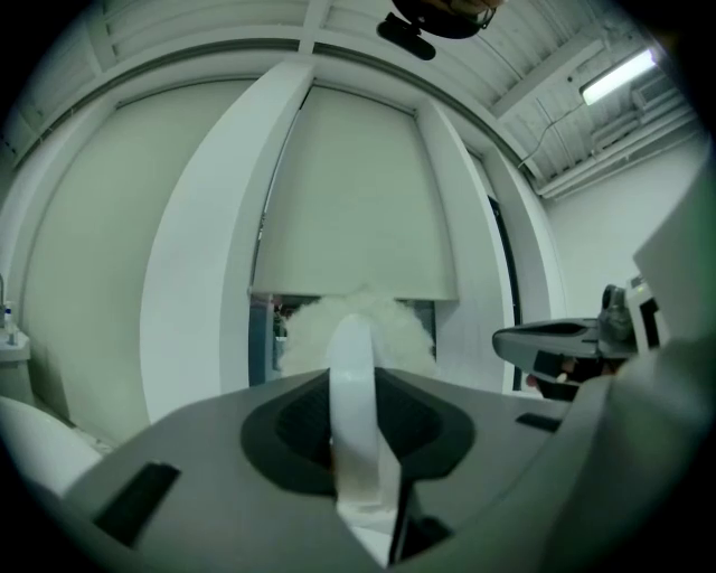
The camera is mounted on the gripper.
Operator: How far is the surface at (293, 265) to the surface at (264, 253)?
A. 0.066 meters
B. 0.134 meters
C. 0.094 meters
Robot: C
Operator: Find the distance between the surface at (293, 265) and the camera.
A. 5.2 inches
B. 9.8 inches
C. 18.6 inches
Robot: C
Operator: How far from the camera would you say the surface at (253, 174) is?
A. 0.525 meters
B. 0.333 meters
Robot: B
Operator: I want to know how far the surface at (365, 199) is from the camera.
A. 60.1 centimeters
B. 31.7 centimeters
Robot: A
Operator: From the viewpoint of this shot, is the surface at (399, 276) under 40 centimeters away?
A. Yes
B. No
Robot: B
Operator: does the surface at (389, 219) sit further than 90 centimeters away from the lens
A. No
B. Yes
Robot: A
